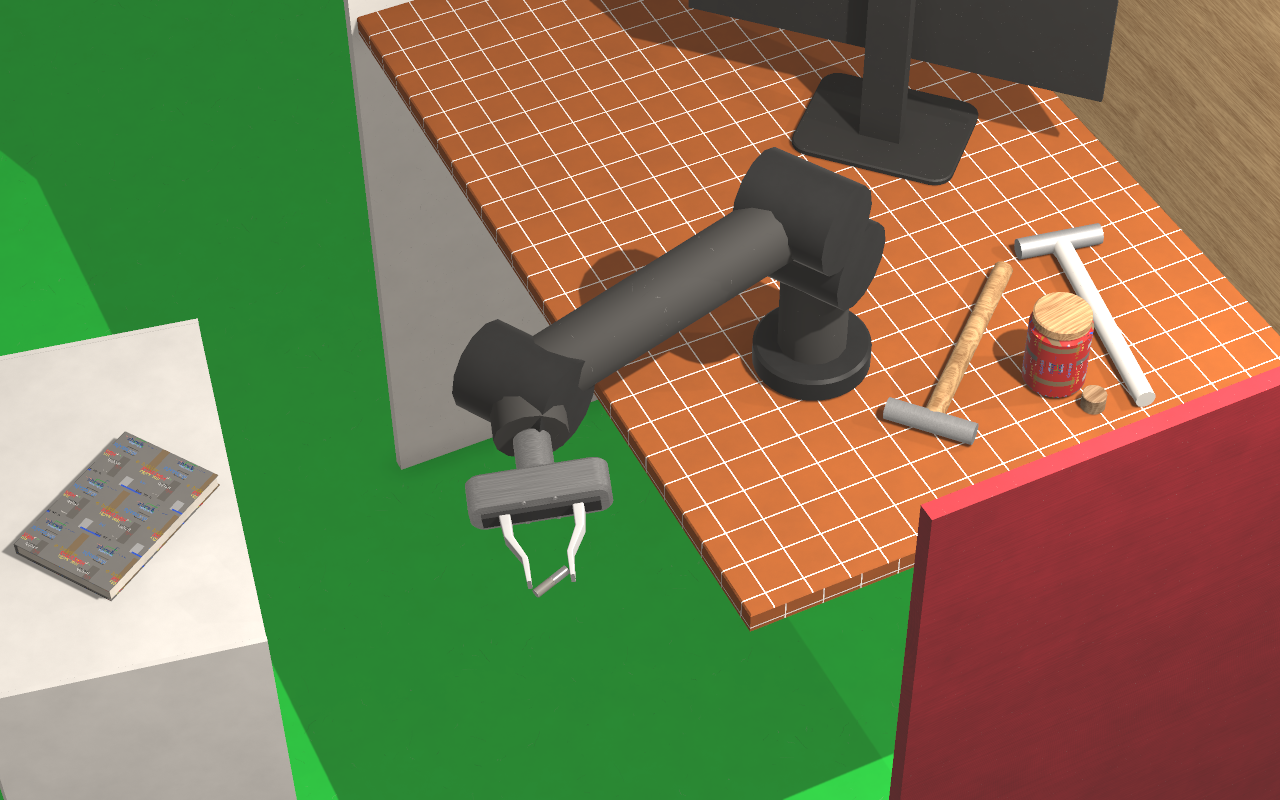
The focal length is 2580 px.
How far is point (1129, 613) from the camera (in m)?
2.548
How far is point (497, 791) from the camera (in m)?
3.853
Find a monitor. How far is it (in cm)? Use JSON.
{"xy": [938, 34], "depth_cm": 328.5}
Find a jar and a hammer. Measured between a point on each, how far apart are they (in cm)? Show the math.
Jar: at (1058, 344), depth: about 302.7 cm
Hammer: at (1091, 295), depth: about 318.1 cm
Difference across the image: about 9.2 cm
Depth difference = 318.1 - 302.7 = 15.4 cm
Distance = sqrt(difference across the image^2 + depth difference^2) = sqrt(9.2^2 + 15.4^2) = 17.9 cm
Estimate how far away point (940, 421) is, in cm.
303.9
